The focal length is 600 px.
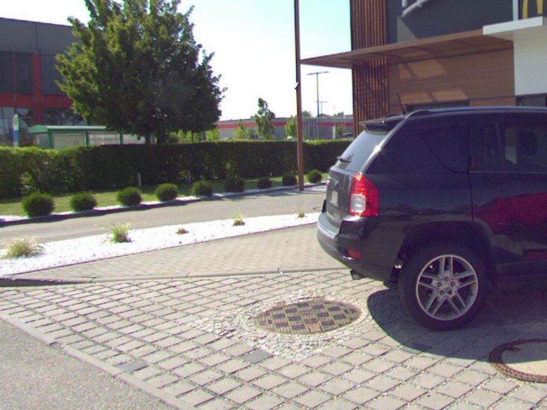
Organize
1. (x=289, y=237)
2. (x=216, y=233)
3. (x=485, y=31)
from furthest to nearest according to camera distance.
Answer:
1. (x=485, y=31)
2. (x=216, y=233)
3. (x=289, y=237)

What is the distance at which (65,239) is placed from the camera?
10.8 m

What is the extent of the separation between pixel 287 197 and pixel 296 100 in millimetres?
2834

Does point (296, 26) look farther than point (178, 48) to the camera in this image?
No

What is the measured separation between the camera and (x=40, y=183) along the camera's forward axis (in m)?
19.1

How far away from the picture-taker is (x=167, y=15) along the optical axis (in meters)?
20.8

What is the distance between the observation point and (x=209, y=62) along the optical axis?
1951 cm

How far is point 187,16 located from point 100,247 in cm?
1389

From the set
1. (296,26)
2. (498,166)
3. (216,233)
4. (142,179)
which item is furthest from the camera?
(142,179)

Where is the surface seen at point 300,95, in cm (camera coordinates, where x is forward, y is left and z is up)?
(1708, -77, 303)

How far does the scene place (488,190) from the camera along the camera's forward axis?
417cm

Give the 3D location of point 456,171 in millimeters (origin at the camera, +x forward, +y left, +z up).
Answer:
(4432, -1397, 238)

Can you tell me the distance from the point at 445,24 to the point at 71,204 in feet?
36.9

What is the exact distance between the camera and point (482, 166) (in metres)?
4.38

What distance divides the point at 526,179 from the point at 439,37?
14051mm

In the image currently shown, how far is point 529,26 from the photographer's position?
524 inches

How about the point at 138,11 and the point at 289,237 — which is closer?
the point at 289,237

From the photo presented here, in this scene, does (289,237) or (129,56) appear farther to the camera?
(129,56)

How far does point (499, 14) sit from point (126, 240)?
11782mm

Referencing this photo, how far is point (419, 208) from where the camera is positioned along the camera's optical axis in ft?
13.4

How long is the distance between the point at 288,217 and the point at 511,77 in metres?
8.41

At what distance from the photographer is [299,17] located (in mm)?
17069

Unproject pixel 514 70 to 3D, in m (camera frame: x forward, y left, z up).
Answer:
(15.33, -6.55, 3.54)
